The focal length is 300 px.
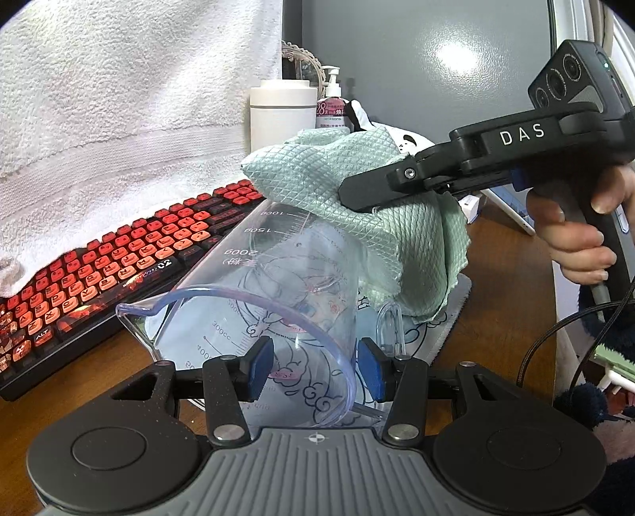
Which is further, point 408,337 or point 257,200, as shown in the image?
point 257,200

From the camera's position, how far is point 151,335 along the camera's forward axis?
132mm

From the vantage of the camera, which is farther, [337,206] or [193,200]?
[193,200]

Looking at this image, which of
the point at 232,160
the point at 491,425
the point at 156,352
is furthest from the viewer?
the point at 232,160

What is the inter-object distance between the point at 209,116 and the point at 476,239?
37.2cm

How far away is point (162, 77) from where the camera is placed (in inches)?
9.99

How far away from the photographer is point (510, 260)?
0.278m

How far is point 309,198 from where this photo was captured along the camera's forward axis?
0.140 meters

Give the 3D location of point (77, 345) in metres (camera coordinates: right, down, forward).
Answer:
(-0.171, 0.052, 0.150)

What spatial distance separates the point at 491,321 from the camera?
201mm

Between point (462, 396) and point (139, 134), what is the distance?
1.207ft

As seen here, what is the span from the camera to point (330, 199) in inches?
5.61

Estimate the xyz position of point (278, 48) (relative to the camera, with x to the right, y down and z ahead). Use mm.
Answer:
(-71, -370, 385)

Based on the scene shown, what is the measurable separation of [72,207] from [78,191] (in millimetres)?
18

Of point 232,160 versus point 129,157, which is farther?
point 232,160

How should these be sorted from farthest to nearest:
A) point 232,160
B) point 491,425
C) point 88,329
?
point 232,160, point 88,329, point 491,425

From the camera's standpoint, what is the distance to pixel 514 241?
0.318 metres

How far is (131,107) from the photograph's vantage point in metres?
0.239

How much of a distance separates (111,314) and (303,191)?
16.3 centimetres

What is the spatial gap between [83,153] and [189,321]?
0.245m

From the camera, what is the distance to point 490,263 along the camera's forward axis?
270mm

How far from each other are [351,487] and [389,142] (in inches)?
5.94

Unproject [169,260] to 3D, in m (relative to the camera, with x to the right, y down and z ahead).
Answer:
(-0.122, -0.008, 0.217)
